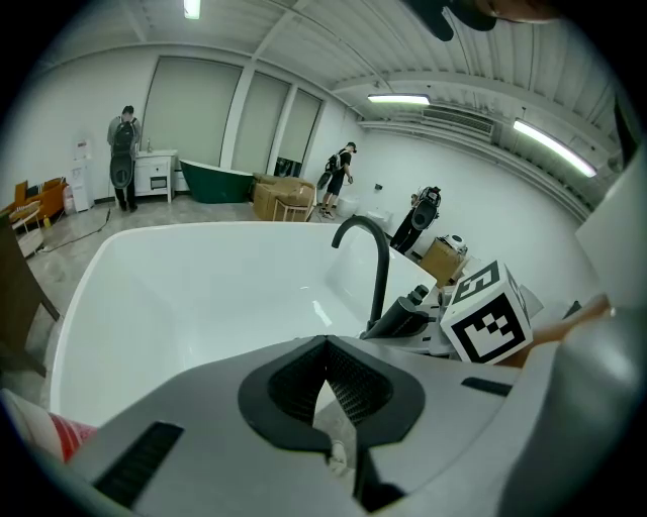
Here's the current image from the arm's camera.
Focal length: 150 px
Is the spot at pixel (428, 145) further away from the camera than the spot at pixel (462, 272)? True or false? Answer: true
How far into the scene is the spot at pixel (304, 214), counting from the camera? Reply in plain English. Answer: 7.5 ft, roughly.
Depth reading at the spot at pixel (416, 192)? Reply in plain English. Answer: Depth: 9.6 ft.
How far from the camera would you say the spot at pixel (352, 249) is? Reply in plain English. Answer: 4.0 ft from the camera.
What distance is there between the spot at pixel (334, 286) and the spot at pixel (462, 272)? Reply in plain English. Answer: Close to 8.2 ft.
what is distance between the spot at pixel (224, 352) and the spot at pixel (304, 214)
Reply in plain English. Answer: roughly 6.7 ft
Please report the distance between the lens and the spot at pixel (334, 286). Reply in plain English. Answer: Somewhere near 3.9 ft.
How far apart are the spot at pixel (416, 192) and the spot at pixel (352, 249) in real space, point to point? Reply in plain English. Answer: About 9.4 ft, straight-line.
